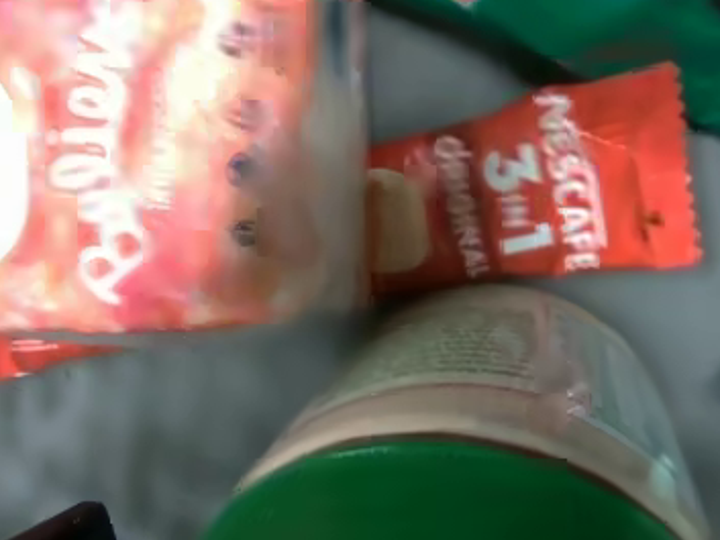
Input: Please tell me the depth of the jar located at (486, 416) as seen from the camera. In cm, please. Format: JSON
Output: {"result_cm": 6.6}
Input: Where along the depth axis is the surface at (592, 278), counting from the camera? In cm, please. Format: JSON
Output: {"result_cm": 11.6}
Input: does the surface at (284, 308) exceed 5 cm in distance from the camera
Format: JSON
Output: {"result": true}
